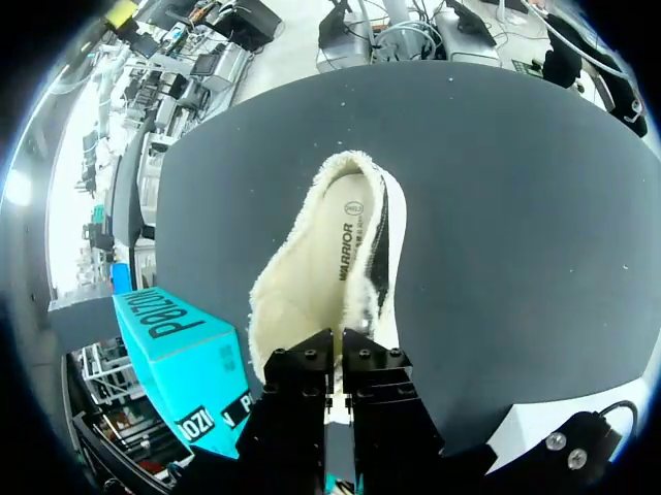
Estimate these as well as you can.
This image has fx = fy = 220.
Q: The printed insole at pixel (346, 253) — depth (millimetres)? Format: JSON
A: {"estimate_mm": 162}
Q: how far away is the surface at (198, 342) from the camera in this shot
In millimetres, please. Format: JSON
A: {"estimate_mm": 236}
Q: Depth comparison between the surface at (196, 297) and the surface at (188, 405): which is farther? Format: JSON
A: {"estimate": "surface at (196, 297)"}
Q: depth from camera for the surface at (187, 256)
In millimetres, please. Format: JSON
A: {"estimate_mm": 355}
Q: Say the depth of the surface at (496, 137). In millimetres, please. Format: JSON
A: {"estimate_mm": 142}
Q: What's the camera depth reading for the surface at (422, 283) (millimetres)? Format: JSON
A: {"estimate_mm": 186}
